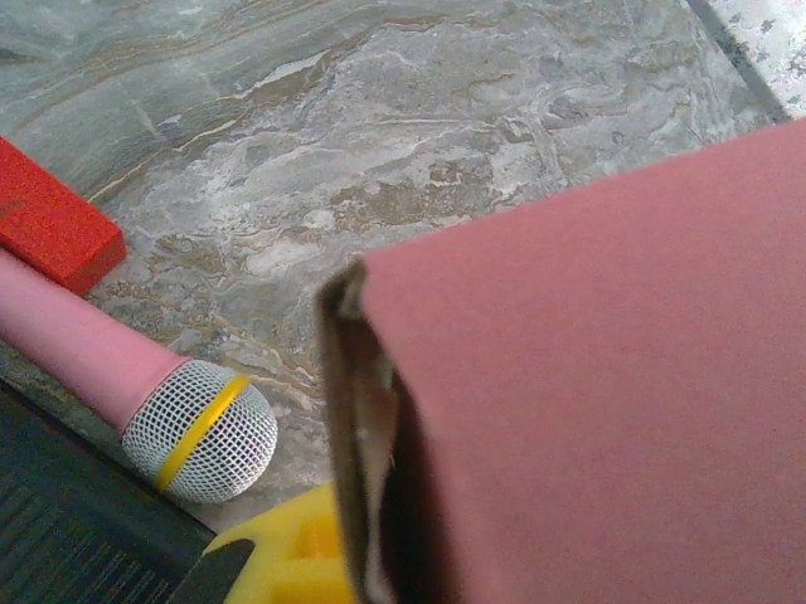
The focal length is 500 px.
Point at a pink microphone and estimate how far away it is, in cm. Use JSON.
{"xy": [203, 429], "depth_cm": 17.2}
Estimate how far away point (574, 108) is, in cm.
38.5
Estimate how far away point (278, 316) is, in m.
0.246
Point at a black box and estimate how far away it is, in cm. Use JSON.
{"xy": [76, 530], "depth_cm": 13.9}
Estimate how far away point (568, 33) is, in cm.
40.7
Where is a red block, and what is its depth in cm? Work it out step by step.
Location: (51, 227)
Edges: (17, 255), (68, 188)
Size in pixels = √((68 - 17)² + (255 - 188)²) = 84 px
Real size ≈ 3.2 cm
Depth = focal length · real size / size in pixels = 500 · 3.2 / 84 = 19.0 cm
